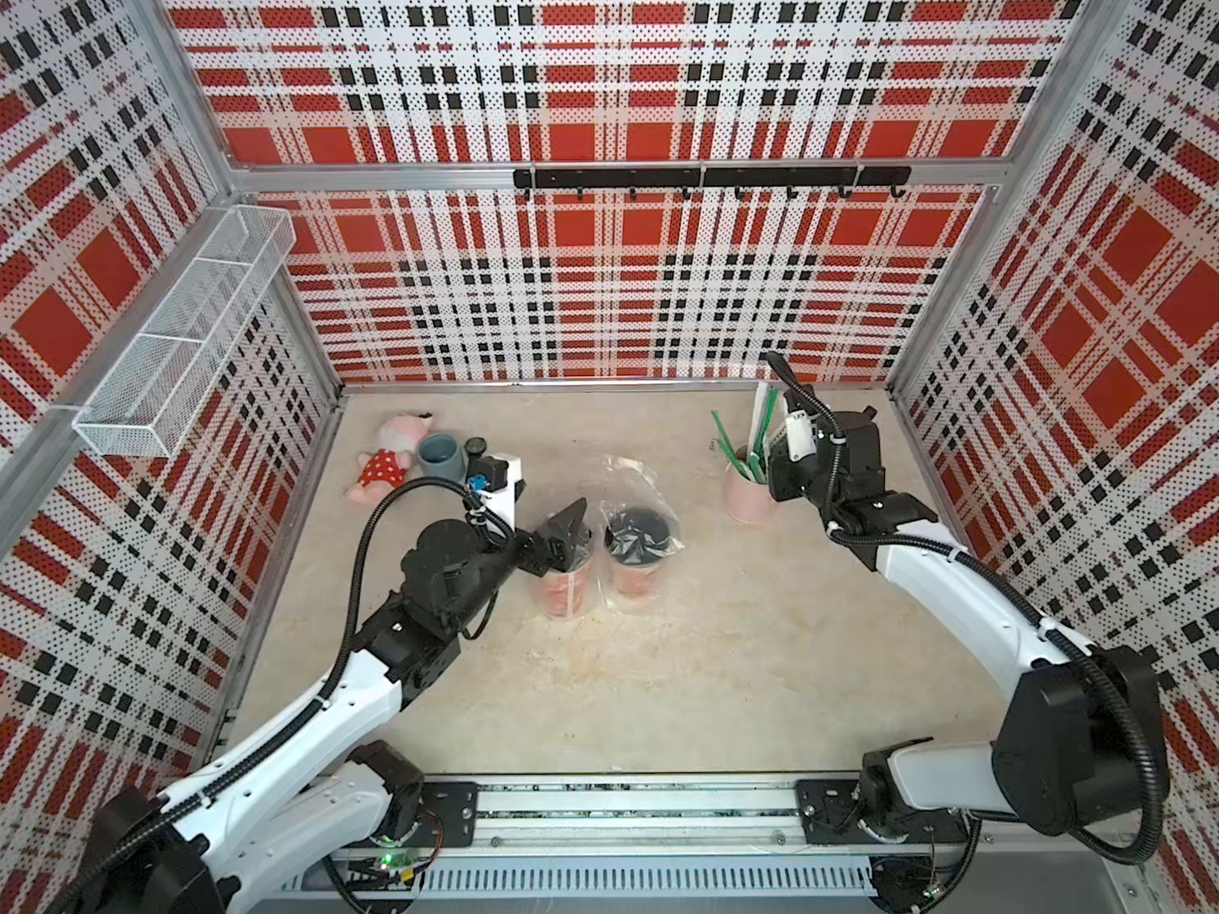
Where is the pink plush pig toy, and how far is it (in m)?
(382, 472), 1.020 m
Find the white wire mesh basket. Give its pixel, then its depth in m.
(183, 332), 0.775 m
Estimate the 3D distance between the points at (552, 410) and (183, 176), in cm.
72.4
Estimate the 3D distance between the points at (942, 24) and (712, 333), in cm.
58.0
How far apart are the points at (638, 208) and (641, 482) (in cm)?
48.0
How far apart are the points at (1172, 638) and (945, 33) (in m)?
0.797
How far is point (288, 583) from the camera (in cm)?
96.9
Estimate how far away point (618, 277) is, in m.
1.096
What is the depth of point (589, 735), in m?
0.812
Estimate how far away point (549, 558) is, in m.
0.682
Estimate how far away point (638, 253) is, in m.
1.055
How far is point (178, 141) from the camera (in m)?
0.825
